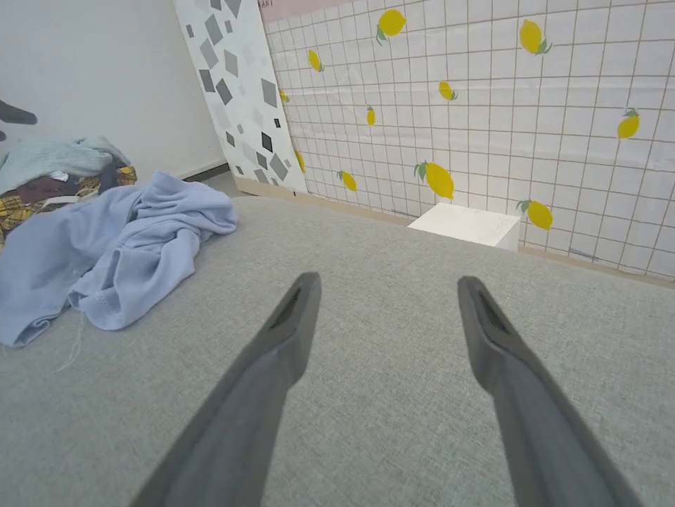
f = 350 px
[request] The spot at <458, 434>: less than 0.1 m from camera?
[reply] no
[request] checking depth order, the spot at <191, 160> or the spot at <489, 69> nearer the camera? Answer in a sentence.
[reply] In the comparison between the spot at <191, 160> and the spot at <489, 69>, the closer to the camera is the spot at <489, 69>.
[request] Measure the straight-line distance from the lemon-patterned grid wall at <560, 106> to the spot at <191, 160>. Answer in a sentence.
[reply] Taking depth into account, the lemon-patterned grid wall at <560, 106> and the spot at <191, 160> are 1.824 m apart.
[request] Estimate the distance from the camera to the lemon-patterned grid wall at <560, 106>. Answer in a sentence.
[reply] The lemon-patterned grid wall at <560, 106> lies at roughly 0.593 m from the camera.
[request] The spot at <58, 117> — depth? Answer in a sentence.
[reply] Looking through the camera, the spot at <58, 117> is about 1.532 m away.
[request] Estimate depth: the spot at <339, 90>. Tell me briefly.
[reply] The spot at <339, 90> is at a depth of 0.961 m.
[request] So how far is the spot at <489, 69> from the spot at <339, 90>? Answer in a sentence.
[reply] The direct distance between the spot at <489, 69> and the spot at <339, 90> works out to 0.435 m.
